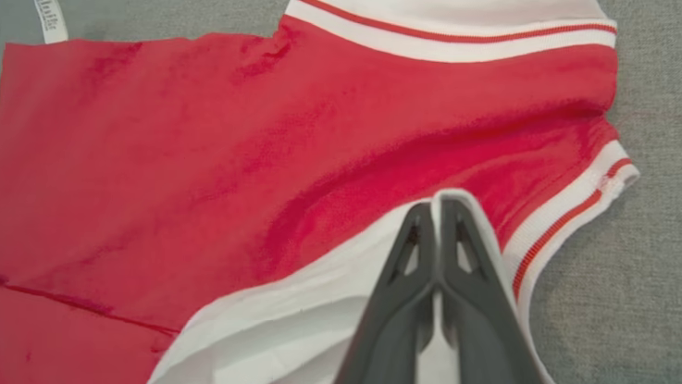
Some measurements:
Question: How far back from the lens is the spot at pixel (271, 146), in metres? No need to be exact. Reply in plain English.
Answer: Around 0.23 meters.

Question: Of the spot at pixel (465, 81) and the spot at pixel (169, 190), is the latter farther from the camera?
Answer: Yes

Question: Can you measure the spot at pixel (271, 146) to the spot at pixel (465, 81), in metres? No need to be exact. Reply in plain English.
Answer: approx 0.10 meters

